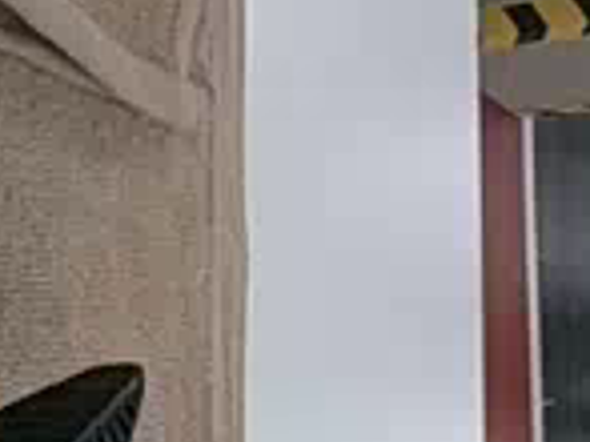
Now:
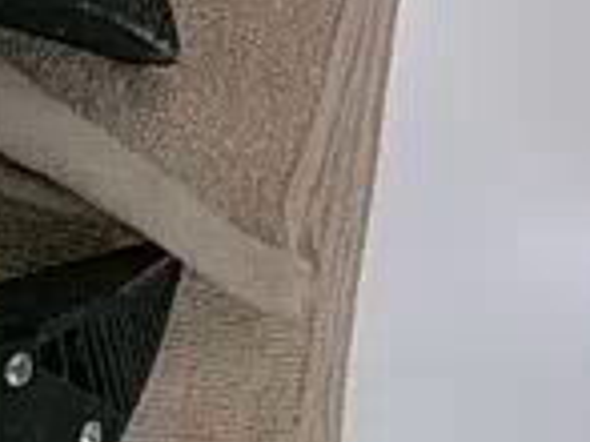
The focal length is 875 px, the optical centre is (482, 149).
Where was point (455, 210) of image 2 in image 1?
[317, 55]
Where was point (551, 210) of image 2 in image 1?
[400, 60]
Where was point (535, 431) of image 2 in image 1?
[410, 249]
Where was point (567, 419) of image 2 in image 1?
[437, 241]
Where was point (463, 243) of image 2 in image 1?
[327, 83]
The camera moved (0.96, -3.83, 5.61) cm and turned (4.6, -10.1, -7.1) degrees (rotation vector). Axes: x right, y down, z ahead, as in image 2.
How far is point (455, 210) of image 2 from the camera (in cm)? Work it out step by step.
Match in image 1: (317, 55)
Lens distortion: small
With the camera's turn undone = (317, 55) rotated by (-4.6, 10.1, 7.1) degrees = (482, 117)
Parallax in y = 117 - 210 = -93 px
Pixels from centre = 117 - 149 = -32 px
Depth = (focal length · move down - pixels from centre · move ahead) / parallax = (875 · (-3.83) - (-32) · 5.61) / (-93) = (-3351.25 - (-179.52)) / (-93) = -3171.73 / (-93) = 34.1 cm
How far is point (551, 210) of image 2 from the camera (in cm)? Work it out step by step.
Match in image 1: (400, 60)
Lens distortion: small
With the camera's turn undone = (400, 60) rotated by (-4.6, 10.1, 7.1) degrees = (562, 131)
Parallax in y = 131 - 210 = -79 px
Pixels from centre = 131 - 149 = -18 px
Depth = (focal length · move down - pixels from centre · move ahead) / parallax = (875 · (-3.83) - (-18) · 5.61) / (-79) = (-3351.25 - (-100.98)) / (-79) = -3250.27 / (-79) = 41.1 cm
